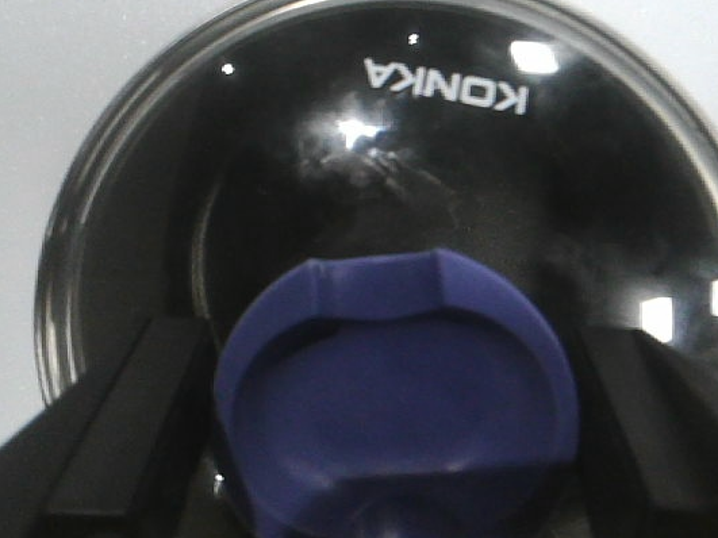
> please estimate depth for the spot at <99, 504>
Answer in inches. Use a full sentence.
Looking through the camera, the spot at <99, 504> is about 3.0 inches away.
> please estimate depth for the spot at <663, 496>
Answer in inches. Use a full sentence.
Looking through the camera, the spot at <663, 496> is about 3.0 inches away.
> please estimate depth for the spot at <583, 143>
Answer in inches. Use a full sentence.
Looking through the camera, the spot at <583, 143> is about 5.6 inches away.
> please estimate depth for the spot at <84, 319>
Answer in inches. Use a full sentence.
Looking through the camera, the spot at <84, 319> is about 6.5 inches away.
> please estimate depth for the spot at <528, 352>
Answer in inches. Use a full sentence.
Looking through the camera, the spot at <528, 352> is about 3.8 inches away.
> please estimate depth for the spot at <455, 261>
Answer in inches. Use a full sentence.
Looking through the camera, the spot at <455, 261> is about 3.8 inches away.
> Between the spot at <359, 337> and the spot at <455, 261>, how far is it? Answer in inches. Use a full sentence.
The direct distance between the spot at <455, 261> and the spot at <359, 337> works out to 0.7 inches.
